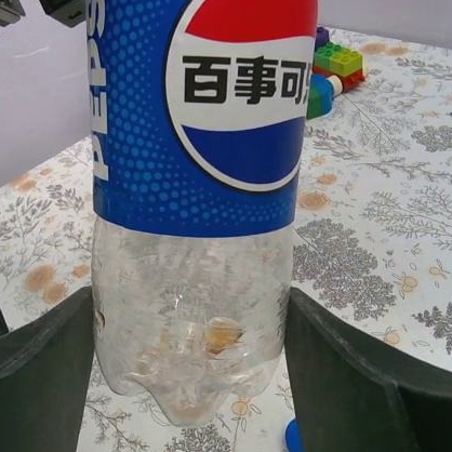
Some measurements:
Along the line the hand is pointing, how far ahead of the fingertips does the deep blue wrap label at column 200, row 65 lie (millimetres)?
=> 10
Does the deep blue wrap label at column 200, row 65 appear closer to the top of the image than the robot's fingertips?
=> yes
